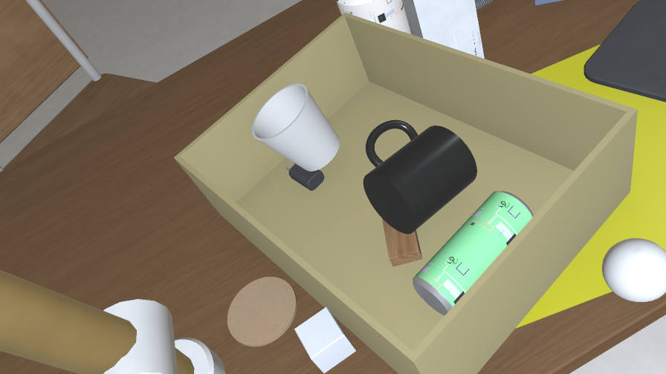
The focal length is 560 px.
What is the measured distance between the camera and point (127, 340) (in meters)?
0.503

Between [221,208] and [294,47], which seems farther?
[294,47]

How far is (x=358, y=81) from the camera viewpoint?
81.8 cm

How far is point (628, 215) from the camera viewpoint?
564 millimetres

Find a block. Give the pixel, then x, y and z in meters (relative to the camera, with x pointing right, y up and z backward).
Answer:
(401,245), at (0.075, -0.064, -0.607)

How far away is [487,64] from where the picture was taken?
1.953 feet

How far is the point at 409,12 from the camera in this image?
0.699m

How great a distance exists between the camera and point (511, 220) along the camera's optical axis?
1.797 ft

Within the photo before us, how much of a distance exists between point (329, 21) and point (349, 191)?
40.3 cm

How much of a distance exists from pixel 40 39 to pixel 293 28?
87.2 cm

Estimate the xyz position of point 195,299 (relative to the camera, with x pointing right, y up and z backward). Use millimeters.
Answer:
(-169, -139, -686)

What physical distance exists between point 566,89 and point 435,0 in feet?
0.653

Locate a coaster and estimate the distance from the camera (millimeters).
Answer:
(262, 312), 637 millimeters

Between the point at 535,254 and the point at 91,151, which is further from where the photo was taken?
the point at 91,151

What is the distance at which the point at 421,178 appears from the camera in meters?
0.567

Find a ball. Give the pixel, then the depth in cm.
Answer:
(635,269), 47.4 cm

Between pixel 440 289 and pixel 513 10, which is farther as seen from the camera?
pixel 513 10

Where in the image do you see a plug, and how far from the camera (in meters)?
(306, 176), 0.719 meters

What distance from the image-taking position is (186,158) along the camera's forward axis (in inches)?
26.85

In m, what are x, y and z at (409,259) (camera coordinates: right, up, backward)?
(0.084, -0.079, -0.607)

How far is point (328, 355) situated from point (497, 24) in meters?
0.549
